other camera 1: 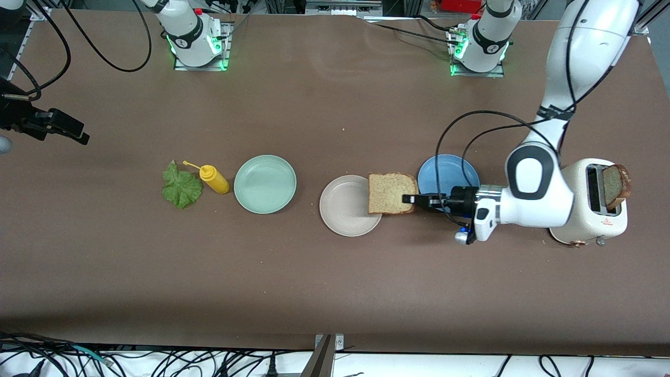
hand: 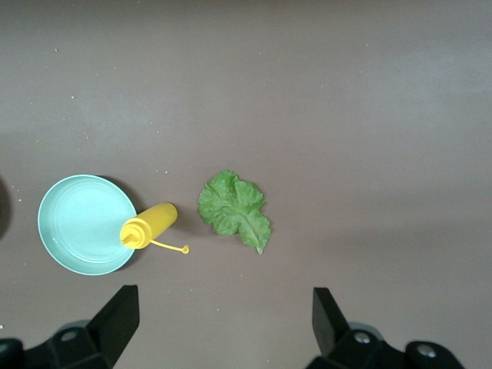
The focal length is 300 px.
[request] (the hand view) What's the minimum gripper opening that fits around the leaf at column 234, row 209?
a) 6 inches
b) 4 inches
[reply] a)
